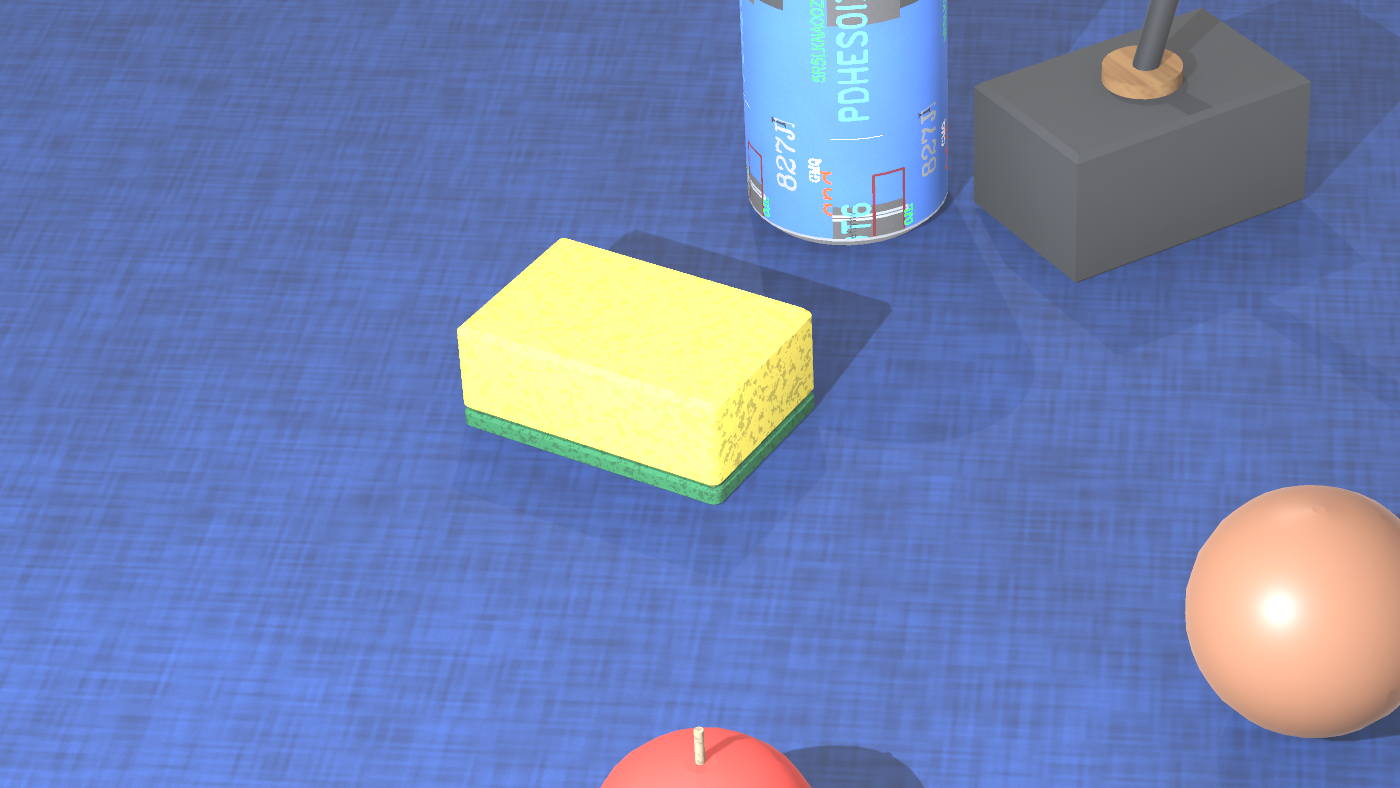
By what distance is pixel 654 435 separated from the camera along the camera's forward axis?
1.07 metres

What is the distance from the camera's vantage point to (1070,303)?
3.776 ft

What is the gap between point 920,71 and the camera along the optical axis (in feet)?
3.79

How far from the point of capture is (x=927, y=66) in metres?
1.16

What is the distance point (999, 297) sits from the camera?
1156 millimetres

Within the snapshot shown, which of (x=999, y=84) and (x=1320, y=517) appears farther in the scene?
(x=999, y=84)

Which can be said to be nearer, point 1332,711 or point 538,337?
point 1332,711

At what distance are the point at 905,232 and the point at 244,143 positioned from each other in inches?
9.26

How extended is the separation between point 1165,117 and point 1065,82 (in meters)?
0.04

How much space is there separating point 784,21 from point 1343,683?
0.31 meters

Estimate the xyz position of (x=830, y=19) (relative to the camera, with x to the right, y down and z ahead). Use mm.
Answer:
(40, -116, 1133)

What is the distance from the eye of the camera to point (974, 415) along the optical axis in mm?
1103

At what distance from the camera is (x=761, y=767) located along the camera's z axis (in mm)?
895

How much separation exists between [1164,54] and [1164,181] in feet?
0.15

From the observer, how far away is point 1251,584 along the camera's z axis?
94.0 centimetres

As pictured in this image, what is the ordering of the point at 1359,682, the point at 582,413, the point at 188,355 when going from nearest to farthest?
the point at 1359,682, the point at 582,413, the point at 188,355

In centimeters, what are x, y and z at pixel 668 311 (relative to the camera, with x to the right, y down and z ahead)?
(-0.9, -2.5, 109.2)

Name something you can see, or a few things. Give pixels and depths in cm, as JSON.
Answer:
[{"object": "ball", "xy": [1301, 611], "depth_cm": 93.4}]
